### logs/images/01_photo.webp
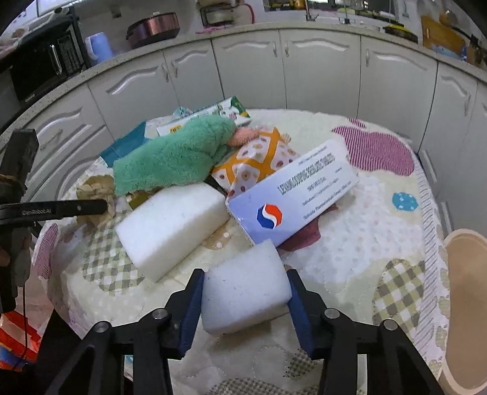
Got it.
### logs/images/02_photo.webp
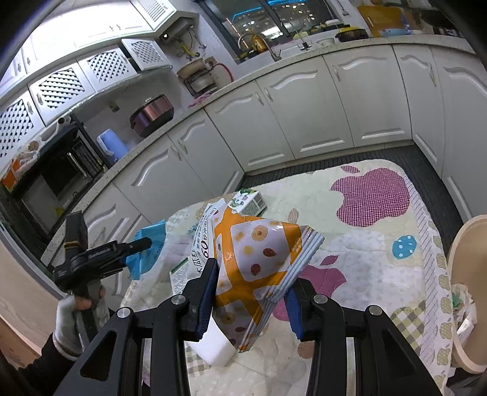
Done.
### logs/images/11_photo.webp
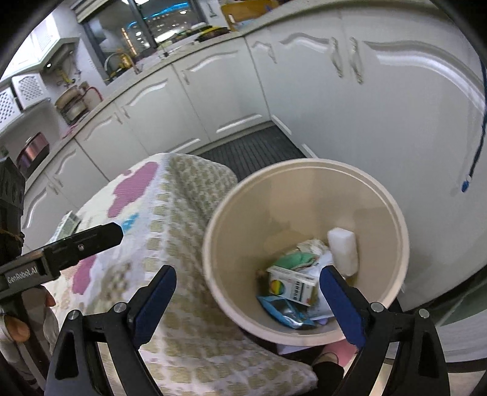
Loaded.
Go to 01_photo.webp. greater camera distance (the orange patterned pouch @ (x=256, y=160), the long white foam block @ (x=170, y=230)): the orange patterned pouch
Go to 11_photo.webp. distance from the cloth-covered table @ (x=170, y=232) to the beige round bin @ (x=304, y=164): 22.7 centimeters
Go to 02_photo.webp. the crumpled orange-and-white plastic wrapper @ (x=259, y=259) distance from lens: 9.0 centimeters
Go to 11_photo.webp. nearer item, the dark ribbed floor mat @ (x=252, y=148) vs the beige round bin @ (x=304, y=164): the beige round bin
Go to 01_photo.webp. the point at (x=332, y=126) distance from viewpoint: 28.4 centimeters
